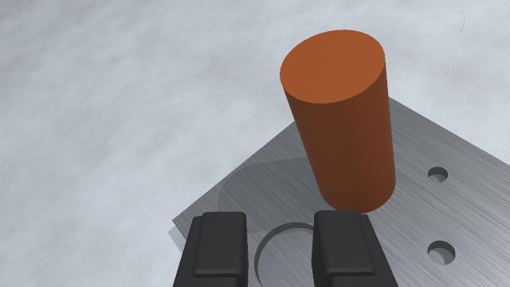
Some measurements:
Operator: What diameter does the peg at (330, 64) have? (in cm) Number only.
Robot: 3
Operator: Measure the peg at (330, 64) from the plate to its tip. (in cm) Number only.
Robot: 7
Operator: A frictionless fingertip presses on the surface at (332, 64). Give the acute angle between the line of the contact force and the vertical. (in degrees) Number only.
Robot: 0
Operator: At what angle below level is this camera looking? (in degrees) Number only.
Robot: 48
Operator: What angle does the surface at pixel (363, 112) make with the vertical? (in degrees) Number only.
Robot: 0
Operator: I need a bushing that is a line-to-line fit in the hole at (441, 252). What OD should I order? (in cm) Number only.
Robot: 1
